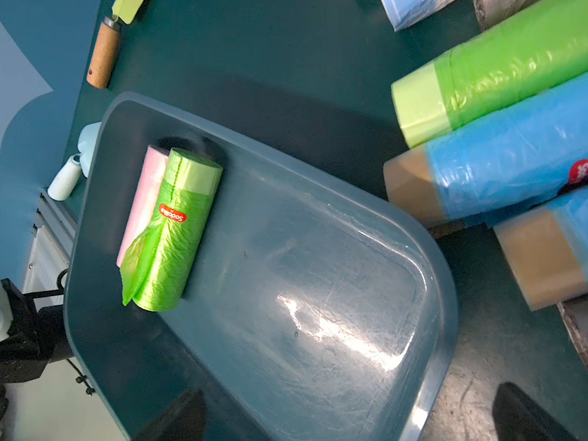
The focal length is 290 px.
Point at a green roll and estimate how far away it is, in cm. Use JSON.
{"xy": [158, 260], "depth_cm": 27.6}
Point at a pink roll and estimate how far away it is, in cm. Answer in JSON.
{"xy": [155, 160], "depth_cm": 29.1}
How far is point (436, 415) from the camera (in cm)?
19.8
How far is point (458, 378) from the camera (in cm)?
19.2
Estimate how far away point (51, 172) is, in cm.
53.1
